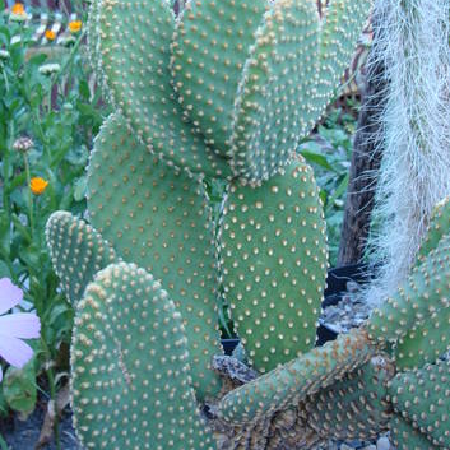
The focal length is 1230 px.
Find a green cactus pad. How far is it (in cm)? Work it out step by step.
Position in the image: (159, 235)
Endpoints: (106, 120), (218, 385)
Span in the image = √((218 − 106)² + (385 − 120)²) = 288 px
Actual span ≈ 17.9 cm
Distance from the camera = focal length × actual span / span in the image = 1230 × 17.9 / 288 = 76.4 cm
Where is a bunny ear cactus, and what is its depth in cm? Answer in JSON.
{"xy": [170, 231], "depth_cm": 76.4}
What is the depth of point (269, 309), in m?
0.753
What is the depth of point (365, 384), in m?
0.748
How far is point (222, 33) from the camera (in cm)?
71.5
